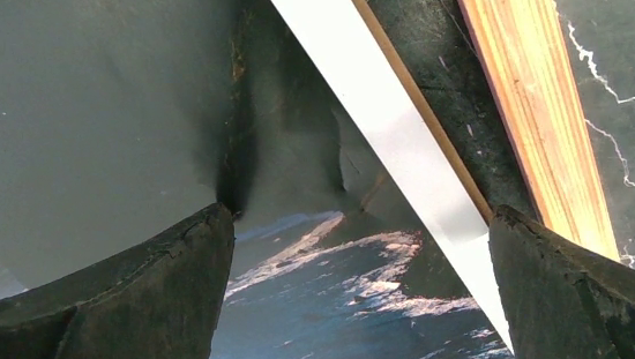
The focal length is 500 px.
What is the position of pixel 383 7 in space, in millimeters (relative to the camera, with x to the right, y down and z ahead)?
(16, -42, 117)

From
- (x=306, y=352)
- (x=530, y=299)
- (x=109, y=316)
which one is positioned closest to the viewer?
(x=109, y=316)

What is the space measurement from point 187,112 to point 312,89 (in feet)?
0.11

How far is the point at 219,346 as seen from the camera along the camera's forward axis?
0.19m

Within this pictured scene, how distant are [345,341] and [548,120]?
110 millimetres

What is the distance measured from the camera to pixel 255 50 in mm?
122

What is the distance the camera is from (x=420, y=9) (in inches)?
4.62

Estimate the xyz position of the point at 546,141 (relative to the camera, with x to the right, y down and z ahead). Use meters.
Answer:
(0.063, -0.010, 0.131)

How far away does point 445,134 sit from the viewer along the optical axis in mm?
137

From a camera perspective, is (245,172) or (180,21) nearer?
(180,21)

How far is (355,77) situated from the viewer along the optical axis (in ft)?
0.41

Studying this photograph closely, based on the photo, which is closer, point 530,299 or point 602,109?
point 530,299

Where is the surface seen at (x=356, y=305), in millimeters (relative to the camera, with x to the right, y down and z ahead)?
(14, 44, 176)

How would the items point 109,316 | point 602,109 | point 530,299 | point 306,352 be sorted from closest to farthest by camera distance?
point 109,316
point 530,299
point 602,109
point 306,352

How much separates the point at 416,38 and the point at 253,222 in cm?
7.3

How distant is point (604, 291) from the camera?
77mm

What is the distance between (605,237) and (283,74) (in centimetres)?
11.5

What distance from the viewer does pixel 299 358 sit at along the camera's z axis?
0.644 ft

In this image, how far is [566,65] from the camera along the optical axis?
0.12 m

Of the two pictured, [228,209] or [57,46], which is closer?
[57,46]

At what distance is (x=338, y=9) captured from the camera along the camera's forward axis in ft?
0.38

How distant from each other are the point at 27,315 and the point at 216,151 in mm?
75
